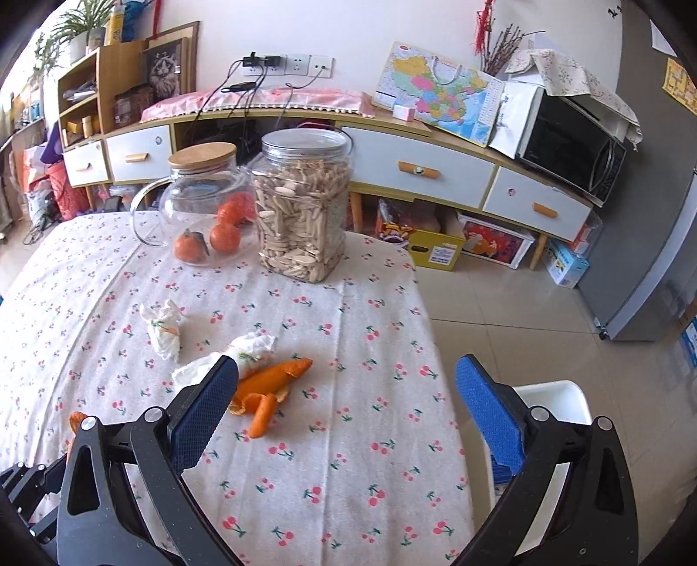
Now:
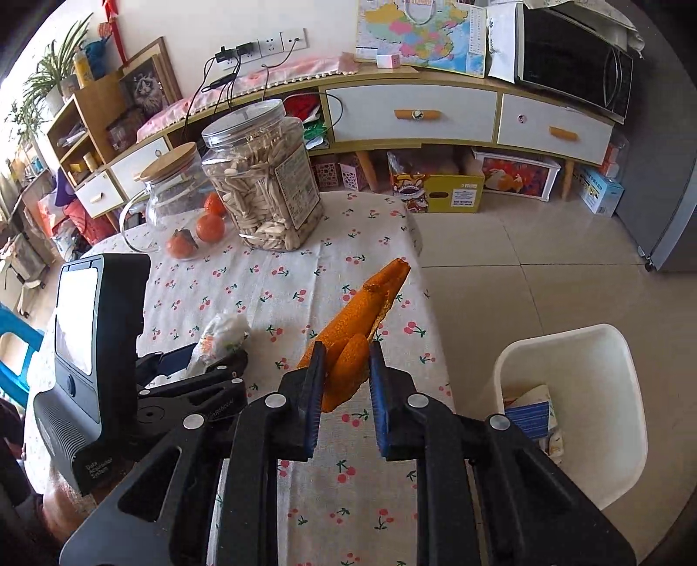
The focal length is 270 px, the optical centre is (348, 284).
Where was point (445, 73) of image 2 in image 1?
[451, 136]
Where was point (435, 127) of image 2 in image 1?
[432, 185]
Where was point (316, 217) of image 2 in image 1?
[339, 255]
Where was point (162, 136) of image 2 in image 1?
[168, 124]
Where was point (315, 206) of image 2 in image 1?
[340, 244]
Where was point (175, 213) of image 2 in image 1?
[194, 212]
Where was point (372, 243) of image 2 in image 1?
[389, 290]
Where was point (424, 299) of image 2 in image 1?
[434, 347]
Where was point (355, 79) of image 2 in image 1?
[372, 123]
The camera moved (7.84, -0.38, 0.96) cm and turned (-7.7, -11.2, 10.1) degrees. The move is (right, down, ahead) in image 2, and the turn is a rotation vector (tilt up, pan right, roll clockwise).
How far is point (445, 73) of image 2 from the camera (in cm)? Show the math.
Match in image 1: (451, 136)
Lens distortion: too large to triangulate
Depth by eye ≈ 57.2 cm
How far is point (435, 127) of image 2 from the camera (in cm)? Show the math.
Match in image 1: (432, 185)
Lens distortion: too large to triangulate
Depth by eye ≈ 62.8 cm
